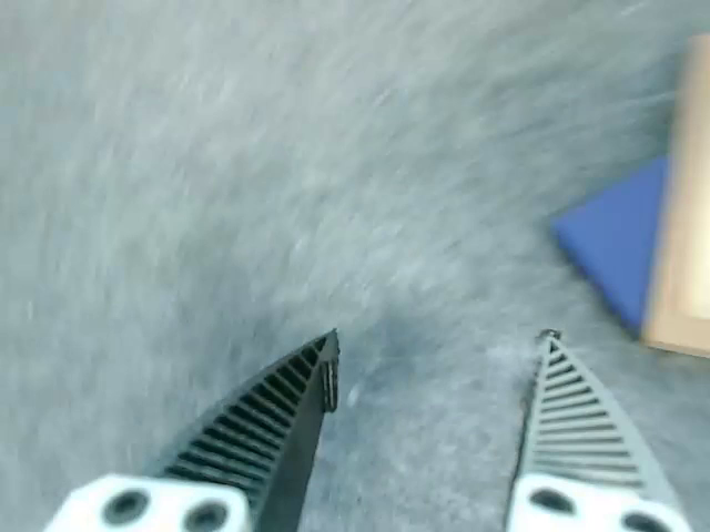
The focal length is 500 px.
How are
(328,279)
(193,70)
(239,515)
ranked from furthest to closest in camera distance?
1. (193,70)
2. (328,279)
3. (239,515)

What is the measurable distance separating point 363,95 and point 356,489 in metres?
0.186

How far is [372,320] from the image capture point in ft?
0.698

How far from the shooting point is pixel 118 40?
0.357 m

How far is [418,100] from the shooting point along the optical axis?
24.4 centimetres

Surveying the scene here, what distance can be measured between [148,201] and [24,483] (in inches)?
6.25

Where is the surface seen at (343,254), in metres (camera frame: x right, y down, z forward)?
(-0.005, -0.007, 0.230)

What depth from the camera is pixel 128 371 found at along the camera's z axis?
0.252 m

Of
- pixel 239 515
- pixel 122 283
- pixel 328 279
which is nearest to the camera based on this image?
pixel 239 515

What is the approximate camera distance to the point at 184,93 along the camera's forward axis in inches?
12.28

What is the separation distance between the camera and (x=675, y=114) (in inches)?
7.65

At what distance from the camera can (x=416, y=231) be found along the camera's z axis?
21.9 centimetres

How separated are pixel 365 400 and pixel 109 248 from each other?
0.182 m

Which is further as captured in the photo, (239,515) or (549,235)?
(549,235)

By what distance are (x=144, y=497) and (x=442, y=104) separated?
210 mm

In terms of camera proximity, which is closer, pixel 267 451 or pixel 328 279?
pixel 267 451

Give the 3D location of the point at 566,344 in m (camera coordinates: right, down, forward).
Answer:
(0.076, 0.027, 0.180)

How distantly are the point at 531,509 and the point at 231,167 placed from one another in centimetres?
24.2

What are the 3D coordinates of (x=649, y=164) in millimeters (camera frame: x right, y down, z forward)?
(109, -39, 185)

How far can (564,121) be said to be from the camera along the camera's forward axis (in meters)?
0.211

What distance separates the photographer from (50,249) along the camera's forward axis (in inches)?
12.14

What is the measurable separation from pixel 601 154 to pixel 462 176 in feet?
0.181
